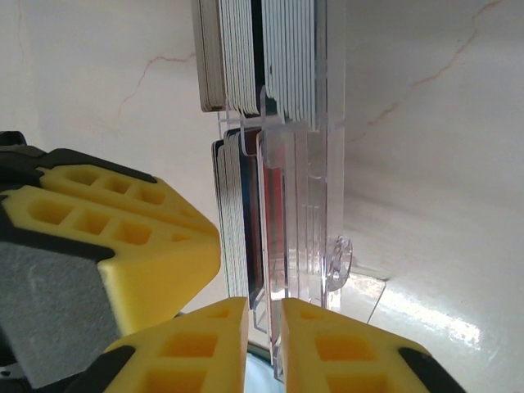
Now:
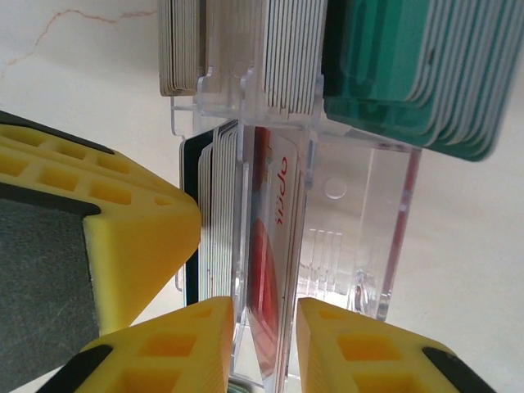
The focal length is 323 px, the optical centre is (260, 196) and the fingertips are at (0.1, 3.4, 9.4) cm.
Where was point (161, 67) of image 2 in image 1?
[200, 91]
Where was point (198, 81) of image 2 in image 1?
[226, 98]
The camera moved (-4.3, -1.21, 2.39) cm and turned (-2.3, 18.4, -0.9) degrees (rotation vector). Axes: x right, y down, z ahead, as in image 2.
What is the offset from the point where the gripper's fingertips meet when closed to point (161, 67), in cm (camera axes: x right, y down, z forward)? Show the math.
Match in image 1: (200, 91)
Lens distortion: small
With the camera's turn undone = (200, 91) rotated by (2.3, -18.4, 0.9) degrees = (82, 60)
Parallax in x = 82 − 161 = -79 px
Pixels from centre = 82 − 260 = -178 px
Depth = (focal length × move right − pixels from centre × move ahead) ÷ parallax = (323 × (-4.3) − (-178) × 2.39) ÷ (-79) = (-1388.9 − (-425.42)) ÷ (-79) = -963.48 ÷ (-79) = 12.2 cm
Right of the camera = (x − centre x) × depth ÷ focal length = (161 − 260) × 12.2 ÷ 323 = -3.7 cm
Down from the camera = (y − centre y) × depth ÷ focal length = (67 − 196) × 12.2 ÷ 323 = -4.9 cm
Offset = (right, down, depth) − fingertips = (-3.7, -4.9, 12.2) − (0.1, 3.4, 9.4) = (-3.8, -8.3, 2.8) cm
Between the fingers? no
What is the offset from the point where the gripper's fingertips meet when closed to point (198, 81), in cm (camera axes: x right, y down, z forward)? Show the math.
Match in image 1: (226, 98)
Lens distortion: small
With the camera's turn undone = (226, 98) rotated by (2.3, -18.4, 0.9) degrees = (114, 72)
Parallax in x = 114 − 198 = -84 px
Pixels from centre = 114 − 260 = -146 px
Depth = (focal length × move right − pixels from centre × move ahead) ÷ parallax = (323 × (-4.3) − (-146) × 2.39) ÷ (-84) = (-1388.9 − (-348.94)) ÷ (-84) = -1039.96 ÷ (-84) = 12.4 cm
Right of the camera = (x − centre x) × depth ÷ focal length = (198 − 260) × 12.4 ÷ 323 = -2.4 cm
Down from the camera = (y − centre y) × depth ÷ focal length = (81 − 196) × 12.4 ÷ 323 = -4.4 cm
Offset = (right, down, depth) − fingertips = (-2.4, -4.4, 12.4) − (0.1, 3.4, 9.4) = (-2.5, -7.8, 3.0) cm
Between the fingers? no
